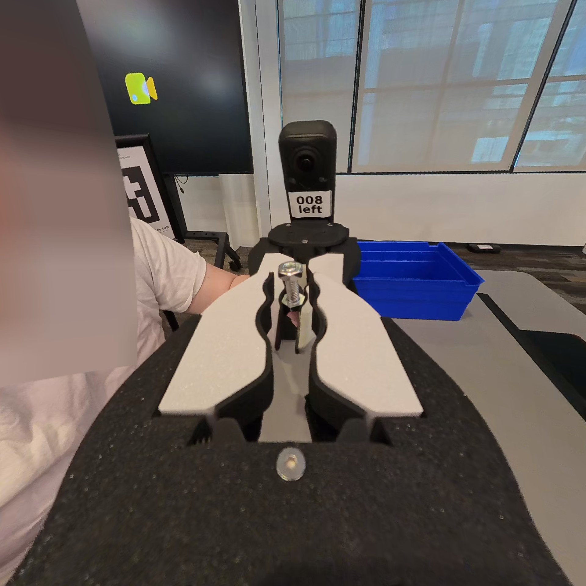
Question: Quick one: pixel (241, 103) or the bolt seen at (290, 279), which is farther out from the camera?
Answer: pixel (241, 103)

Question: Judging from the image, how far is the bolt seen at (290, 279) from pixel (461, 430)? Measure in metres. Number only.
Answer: 0.10

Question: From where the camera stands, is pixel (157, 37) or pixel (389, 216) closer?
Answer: pixel (157, 37)

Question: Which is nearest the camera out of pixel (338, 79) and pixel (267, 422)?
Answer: pixel (267, 422)

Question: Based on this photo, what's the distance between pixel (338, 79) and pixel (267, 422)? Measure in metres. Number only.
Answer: 2.95

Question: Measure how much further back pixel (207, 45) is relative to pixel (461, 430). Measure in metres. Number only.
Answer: 1.19

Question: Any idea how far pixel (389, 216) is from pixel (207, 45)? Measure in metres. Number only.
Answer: 2.18

